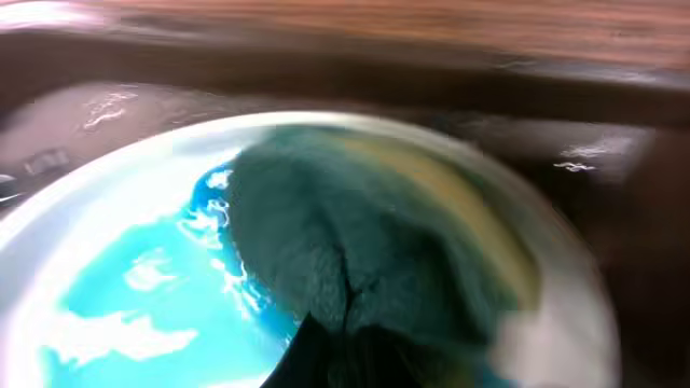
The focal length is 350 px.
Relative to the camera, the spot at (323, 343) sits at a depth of 7 centimetres.
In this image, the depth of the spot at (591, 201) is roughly 12 centimetres.
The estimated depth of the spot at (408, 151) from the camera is 10 centimetres.
